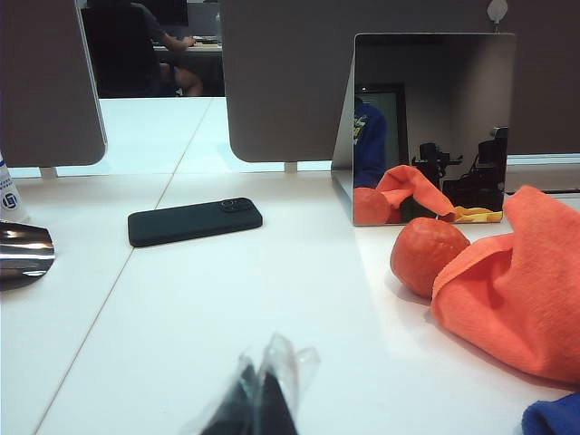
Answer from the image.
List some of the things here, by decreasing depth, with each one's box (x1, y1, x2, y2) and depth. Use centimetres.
black office chair: [82, 6, 175, 98], 290.3 cm
gray desk divider: [0, 0, 105, 168], 62.9 cm
gray desk divider: [220, 0, 580, 162], 62.9 cm
orange cloth: [376, 165, 455, 216], 52.5 cm
blue cloth: [353, 100, 387, 188], 50.9 cm
rectangular mirror: [352, 34, 516, 225], 50.9 cm
white bottle: [0, 153, 30, 223], 50.7 cm
dark smartphone: [128, 198, 263, 247], 50.5 cm
red round fruit: [390, 218, 470, 298], 36.4 cm
orange cloth: [431, 186, 580, 383], 31.6 cm

